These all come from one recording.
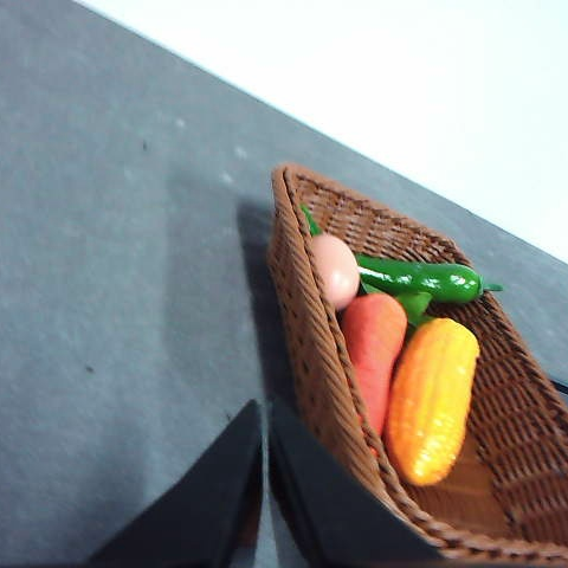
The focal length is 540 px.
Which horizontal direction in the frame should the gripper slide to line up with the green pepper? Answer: Right.
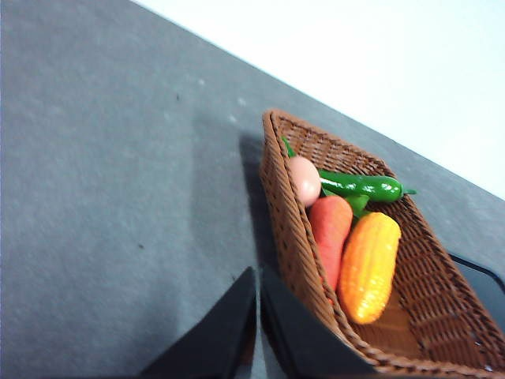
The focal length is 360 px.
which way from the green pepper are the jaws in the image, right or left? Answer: Left.
